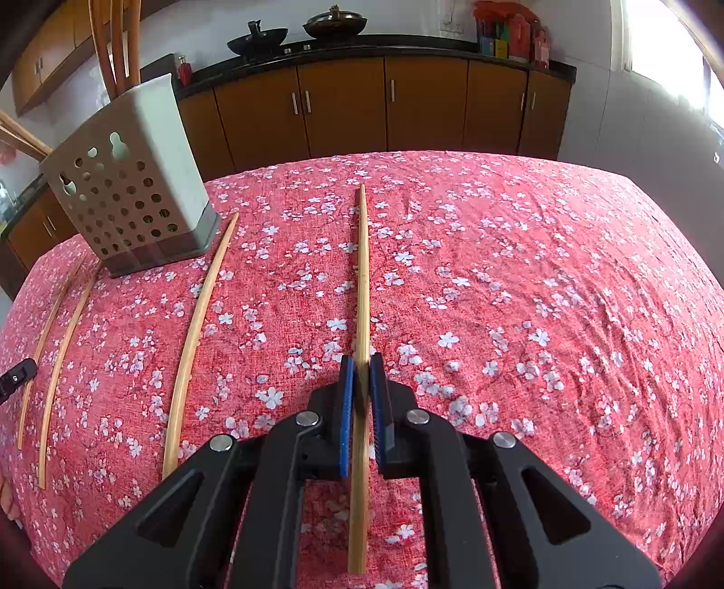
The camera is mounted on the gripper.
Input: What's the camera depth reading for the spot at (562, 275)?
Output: roughly 16.0cm
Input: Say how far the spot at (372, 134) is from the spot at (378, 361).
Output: roughly 132.0cm
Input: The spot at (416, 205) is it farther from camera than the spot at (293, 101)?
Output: nope
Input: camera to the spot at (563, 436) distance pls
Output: roughly 9.5cm
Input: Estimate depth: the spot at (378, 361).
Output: roughly 11.2cm
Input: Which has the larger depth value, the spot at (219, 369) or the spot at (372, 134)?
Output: the spot at (372, 134)
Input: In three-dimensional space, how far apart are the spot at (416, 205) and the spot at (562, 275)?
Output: roughly 12.8cm
